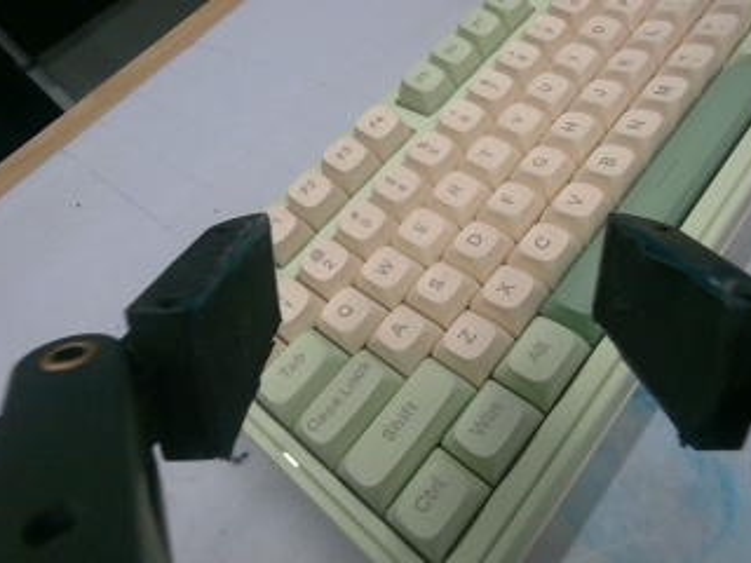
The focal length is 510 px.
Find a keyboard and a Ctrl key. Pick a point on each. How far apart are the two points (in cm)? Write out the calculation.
Keyboard: pixel (585, 109), depth: about 18.4 cm
Ctrl key: pixel (437, 505), depth: about 12.3 cm
Gap in the image plane: about 13.0 cm
Depth gap = 18.4 - 12.3 = 6.1 cm
Total distance = sqrt(gap in the image plane^2 + depth gap^2) = sqrt(13.0^2 + 6.1^2) = 14.4 cm
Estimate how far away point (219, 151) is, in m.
0.287
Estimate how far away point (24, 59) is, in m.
1.273
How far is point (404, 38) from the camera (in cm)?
29.8
